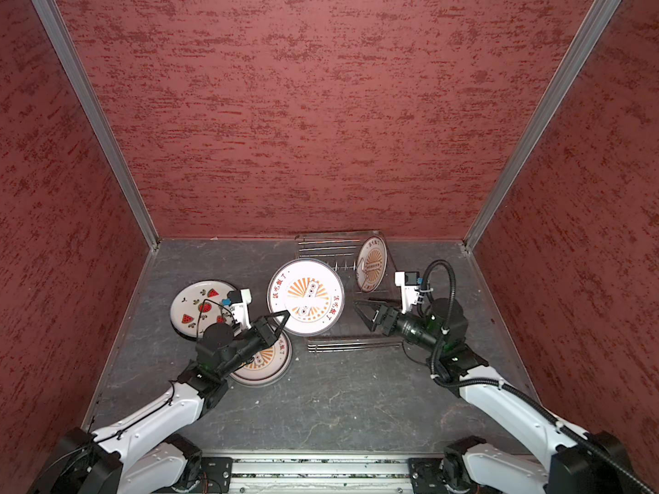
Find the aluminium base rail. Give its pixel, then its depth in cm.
(252, 477), 76.3 cm
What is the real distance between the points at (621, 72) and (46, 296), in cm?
133.6
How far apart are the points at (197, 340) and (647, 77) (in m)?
1.170
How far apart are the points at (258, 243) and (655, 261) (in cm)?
104.4
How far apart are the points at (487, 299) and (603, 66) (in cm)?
67.9
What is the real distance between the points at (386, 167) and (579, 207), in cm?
49.9
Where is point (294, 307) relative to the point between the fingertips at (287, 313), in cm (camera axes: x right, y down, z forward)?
1.6, -1.4, 0.1
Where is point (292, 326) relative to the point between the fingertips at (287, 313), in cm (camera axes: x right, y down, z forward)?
1.2, 3.1, -1.1
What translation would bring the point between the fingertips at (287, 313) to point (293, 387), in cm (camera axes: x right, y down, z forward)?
1.4, 21.5, 11.2
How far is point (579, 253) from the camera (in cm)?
79.8
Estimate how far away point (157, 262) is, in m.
1.183
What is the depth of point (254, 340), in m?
0.702
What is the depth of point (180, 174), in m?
1.062
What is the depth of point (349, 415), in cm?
84.6
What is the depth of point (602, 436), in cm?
43.4
